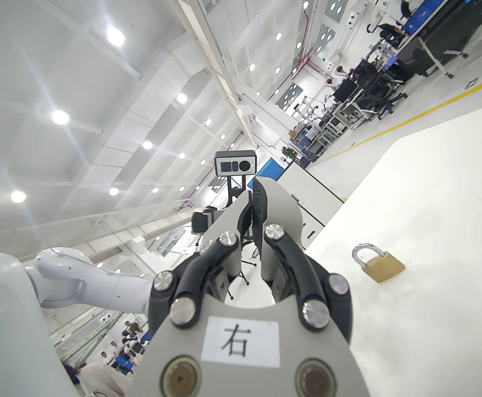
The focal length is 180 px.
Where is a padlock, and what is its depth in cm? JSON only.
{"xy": [379, 264], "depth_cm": 23.9}
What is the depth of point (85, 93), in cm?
223.9
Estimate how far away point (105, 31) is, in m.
1.956
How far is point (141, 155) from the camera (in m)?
3.786
